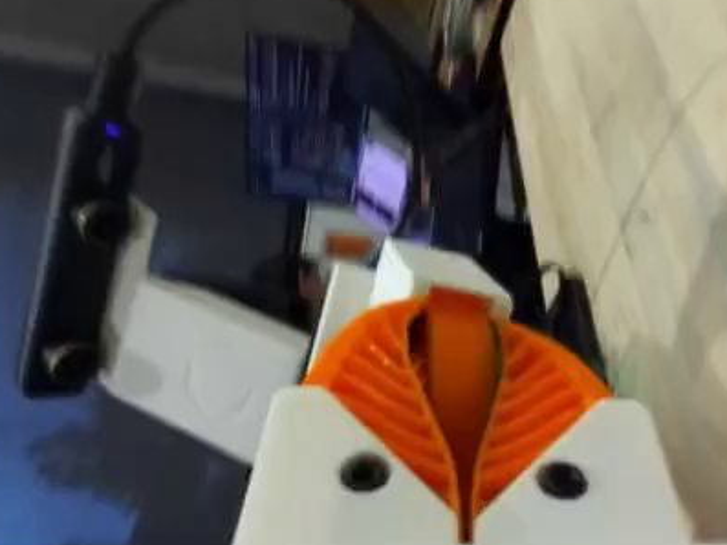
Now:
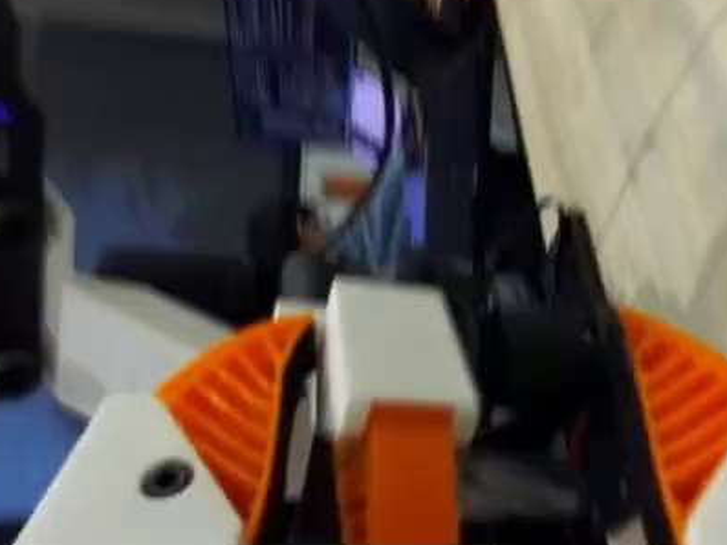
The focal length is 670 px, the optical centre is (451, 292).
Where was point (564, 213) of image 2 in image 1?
[564, 274]
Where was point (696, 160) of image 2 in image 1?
[682, 234]
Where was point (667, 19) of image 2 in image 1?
[660, 113]
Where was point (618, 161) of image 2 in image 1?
[613, 232]
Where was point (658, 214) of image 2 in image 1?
[648, 280]
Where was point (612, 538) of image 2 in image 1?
out of view
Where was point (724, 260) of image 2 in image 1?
[704, 321]
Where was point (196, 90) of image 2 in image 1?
[211, 145]
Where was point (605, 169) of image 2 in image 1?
[601, 238]
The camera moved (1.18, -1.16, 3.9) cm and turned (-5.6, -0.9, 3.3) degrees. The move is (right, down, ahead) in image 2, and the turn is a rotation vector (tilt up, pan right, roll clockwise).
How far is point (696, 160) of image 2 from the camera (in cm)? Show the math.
Match in image 1: (682, 234)
Lens distortion: small
With the camera's turn undone = (682, 234) rotated by (5.6, 0.9, -3.3) degrees = (692, 153)
Disparity in y = 153 − 160 = -7 px, too small to triangulate
Estimated depth ≈ 31.2 cm
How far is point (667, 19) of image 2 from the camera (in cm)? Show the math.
Match in image 1: (660, 113)
Lens distortion: small
With the camera's turn undone = (660, 113) rotated by (5.6, 0.9, -3.3) degrees = (666, 27)
Disparity in y = 27 − 19 = 8 px, too small to triangulate
Estimated depth ≈ 33.6 cm
